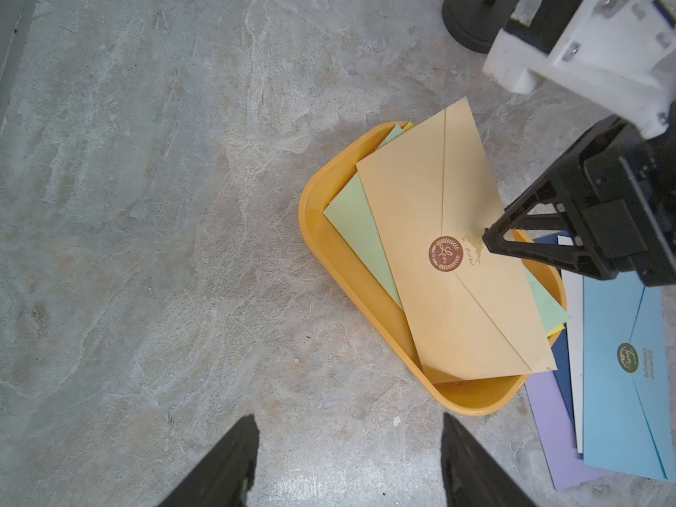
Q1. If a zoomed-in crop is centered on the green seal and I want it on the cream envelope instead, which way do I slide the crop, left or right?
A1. left

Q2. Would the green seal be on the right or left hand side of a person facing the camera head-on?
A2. left

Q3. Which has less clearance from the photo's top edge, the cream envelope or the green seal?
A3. the cream envelope

